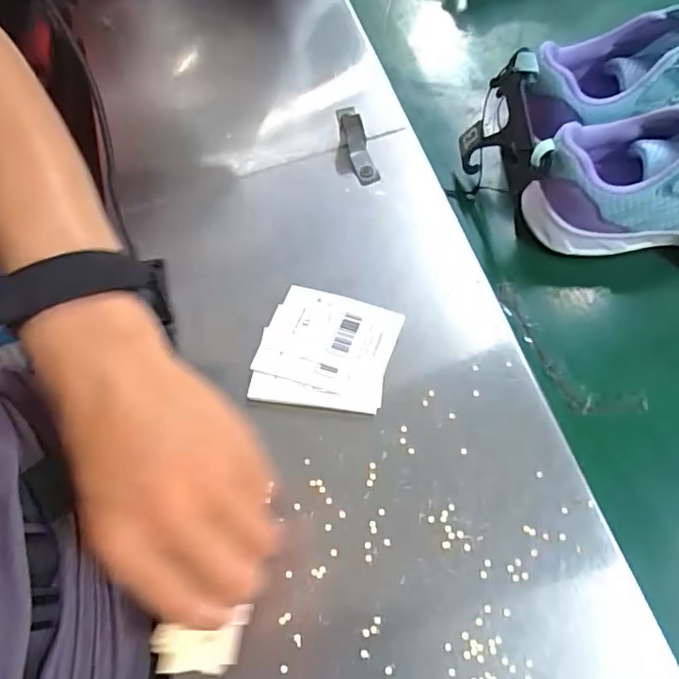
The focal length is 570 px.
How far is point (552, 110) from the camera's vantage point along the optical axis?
1.330 feet

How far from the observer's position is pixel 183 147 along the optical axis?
2.510ft

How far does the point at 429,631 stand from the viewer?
0.285 metres

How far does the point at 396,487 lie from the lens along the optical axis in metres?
0.320

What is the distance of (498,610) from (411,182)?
278 mm

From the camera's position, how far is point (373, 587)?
298mm

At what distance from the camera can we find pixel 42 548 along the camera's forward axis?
0.921 ft

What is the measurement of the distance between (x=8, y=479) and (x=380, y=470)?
0.188m

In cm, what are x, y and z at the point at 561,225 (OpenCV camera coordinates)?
(14.8, -7.6, 38.8)

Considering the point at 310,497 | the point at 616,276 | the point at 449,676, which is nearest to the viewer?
the point at 449,676

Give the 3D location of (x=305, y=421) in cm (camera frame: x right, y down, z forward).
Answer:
(-2.0, 4.9, 34.0)

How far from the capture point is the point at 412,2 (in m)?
0.549

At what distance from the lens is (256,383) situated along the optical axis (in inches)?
13.76

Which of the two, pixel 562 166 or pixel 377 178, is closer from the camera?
pixel 562 166

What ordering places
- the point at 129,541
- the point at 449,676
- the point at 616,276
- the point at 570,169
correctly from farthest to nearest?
the point at 616,276, the point at 570,169, the point at 449,676, the point at 129,541

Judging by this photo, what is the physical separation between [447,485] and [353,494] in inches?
2.06

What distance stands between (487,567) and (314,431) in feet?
0.390

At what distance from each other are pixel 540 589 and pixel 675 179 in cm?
25.0

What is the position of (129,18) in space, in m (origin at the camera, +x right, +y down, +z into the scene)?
(-0.228, -0.347, 0.626)

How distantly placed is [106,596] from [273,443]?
117 mm

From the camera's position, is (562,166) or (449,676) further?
(562,166)

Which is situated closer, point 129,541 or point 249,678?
point 129,541

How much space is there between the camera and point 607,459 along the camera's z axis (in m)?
0.340
